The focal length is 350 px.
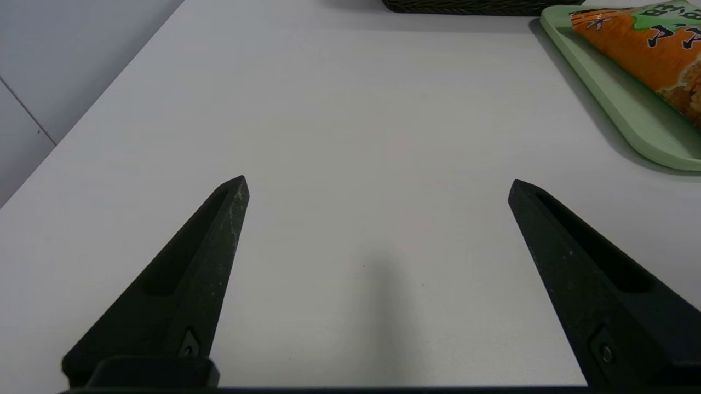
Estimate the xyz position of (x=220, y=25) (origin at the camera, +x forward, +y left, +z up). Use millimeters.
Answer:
(396, 146, 197)

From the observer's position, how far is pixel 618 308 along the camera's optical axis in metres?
0.07

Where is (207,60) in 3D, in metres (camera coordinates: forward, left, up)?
(0.343, 0.139, 0.136)

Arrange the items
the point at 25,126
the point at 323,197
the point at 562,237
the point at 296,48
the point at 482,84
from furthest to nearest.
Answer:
1. the point at 296,48
2. the point at 482,84
3. the point at 25,126
4. the point at 323,197
5. the point at 562,237

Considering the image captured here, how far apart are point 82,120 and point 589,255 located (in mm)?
342

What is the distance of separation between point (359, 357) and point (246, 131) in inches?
7.32

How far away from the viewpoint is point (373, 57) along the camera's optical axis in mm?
349

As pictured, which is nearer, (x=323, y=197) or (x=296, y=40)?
(x=323, y=197)

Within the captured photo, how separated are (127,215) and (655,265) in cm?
30.8

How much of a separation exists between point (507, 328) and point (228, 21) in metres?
0.42

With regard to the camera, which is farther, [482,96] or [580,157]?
[482,96]

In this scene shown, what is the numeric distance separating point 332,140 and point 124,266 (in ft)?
0.51

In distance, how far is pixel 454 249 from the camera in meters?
0.20

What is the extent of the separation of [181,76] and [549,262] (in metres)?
0.33

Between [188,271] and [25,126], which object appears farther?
[25,126]

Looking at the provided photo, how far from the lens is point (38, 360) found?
15.9 cm

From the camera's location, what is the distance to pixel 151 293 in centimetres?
7.5

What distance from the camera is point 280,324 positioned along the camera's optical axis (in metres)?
0.17

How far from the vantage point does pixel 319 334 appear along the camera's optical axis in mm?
168

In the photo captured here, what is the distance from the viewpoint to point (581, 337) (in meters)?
0.09

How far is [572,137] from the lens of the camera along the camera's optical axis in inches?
10.60

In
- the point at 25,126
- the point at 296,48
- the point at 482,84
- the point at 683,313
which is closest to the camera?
the point at 683,313

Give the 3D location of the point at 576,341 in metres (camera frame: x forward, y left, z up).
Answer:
(0.088, -0.057, -0.036)
